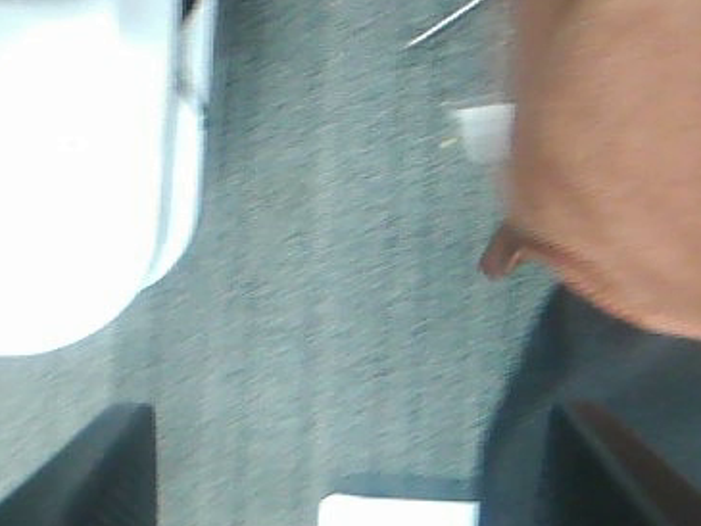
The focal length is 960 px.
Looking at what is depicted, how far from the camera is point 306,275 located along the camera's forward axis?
1049 millimetres

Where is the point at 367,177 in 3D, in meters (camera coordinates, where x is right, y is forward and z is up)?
(0.019, 1.039, 0.093)

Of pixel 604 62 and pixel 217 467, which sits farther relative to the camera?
pixel 217 467

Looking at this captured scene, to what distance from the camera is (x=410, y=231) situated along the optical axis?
1.050 metres

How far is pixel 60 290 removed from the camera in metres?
0.423

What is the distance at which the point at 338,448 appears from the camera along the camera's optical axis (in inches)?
42.33

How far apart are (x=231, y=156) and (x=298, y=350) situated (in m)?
0.224

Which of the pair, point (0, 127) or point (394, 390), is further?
point (394, 390)

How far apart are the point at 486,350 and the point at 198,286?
0.326 m

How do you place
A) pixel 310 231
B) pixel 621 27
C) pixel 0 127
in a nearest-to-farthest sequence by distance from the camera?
pixel 621 27
pixel 0 127
pixel 310 231

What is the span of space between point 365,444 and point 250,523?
0.154 m

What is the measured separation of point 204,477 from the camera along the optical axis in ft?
3.508

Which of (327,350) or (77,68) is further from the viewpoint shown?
(327,350)

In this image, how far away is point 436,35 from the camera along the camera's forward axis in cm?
102.5

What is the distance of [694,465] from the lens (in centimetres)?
28.7

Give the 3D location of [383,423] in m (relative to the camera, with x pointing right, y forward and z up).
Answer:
(0.036, 1.076, -0.178)

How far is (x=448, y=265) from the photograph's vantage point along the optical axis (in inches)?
41.67

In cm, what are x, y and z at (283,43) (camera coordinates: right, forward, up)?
(-7.2, 101.5, 23.4)

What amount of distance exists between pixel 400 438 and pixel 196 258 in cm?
30.2

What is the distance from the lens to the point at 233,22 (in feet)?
3.307

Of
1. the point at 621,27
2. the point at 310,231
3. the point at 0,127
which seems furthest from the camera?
the point at 310,231

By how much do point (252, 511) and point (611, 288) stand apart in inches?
33.97

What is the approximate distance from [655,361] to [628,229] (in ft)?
0.131
